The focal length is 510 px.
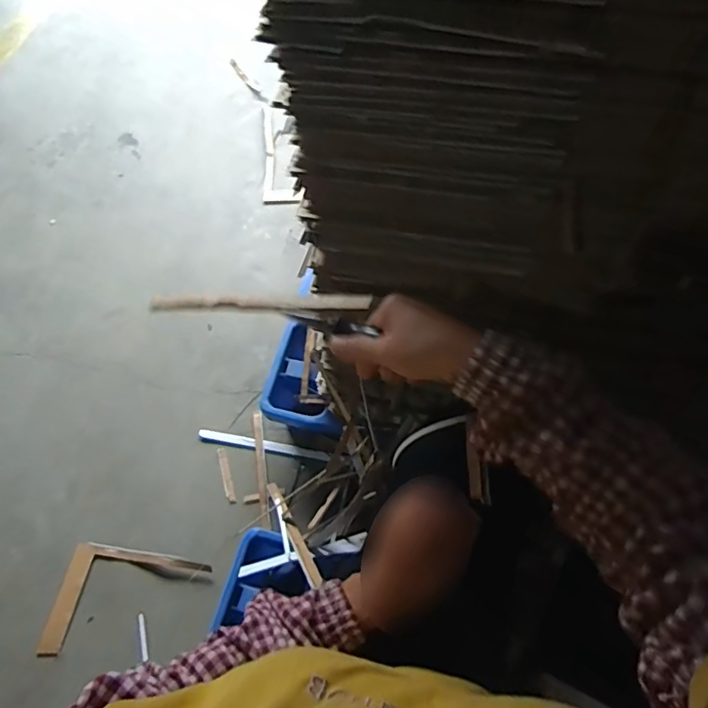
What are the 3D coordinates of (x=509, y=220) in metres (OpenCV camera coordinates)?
(0.161, -0.139, 0.529)

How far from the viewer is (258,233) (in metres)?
1.338

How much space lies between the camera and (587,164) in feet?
1.495

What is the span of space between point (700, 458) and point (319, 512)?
0.584 m

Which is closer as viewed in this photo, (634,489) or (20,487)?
(634,489)

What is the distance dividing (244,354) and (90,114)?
1.016 metres

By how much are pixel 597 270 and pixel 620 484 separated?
335 millimetres

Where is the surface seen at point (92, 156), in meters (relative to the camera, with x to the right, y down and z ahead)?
(-0.770, -0.580, 1.500)

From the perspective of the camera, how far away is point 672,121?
40.6cm

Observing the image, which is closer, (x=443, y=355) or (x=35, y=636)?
(x=443, y=355)

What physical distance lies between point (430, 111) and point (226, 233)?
98.9 cm

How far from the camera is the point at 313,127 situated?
1.612ft

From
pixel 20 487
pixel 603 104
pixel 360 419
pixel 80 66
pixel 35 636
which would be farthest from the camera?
pixel 80 66

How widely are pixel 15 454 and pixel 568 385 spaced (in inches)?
44.24

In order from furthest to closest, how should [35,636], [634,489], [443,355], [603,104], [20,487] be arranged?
[20,487]
[35,636]
[603,104]
[443,355]
[634,489]

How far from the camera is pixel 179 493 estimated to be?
3.376 feet

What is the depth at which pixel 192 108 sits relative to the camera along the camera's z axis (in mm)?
1601

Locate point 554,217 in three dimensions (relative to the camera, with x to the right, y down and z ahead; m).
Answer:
(0.197, -0.135, 0.502)

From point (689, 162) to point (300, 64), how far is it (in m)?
0.343

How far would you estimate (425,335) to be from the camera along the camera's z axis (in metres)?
0.366

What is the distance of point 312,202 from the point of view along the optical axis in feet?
1.856

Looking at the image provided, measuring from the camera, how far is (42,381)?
44.29 inches
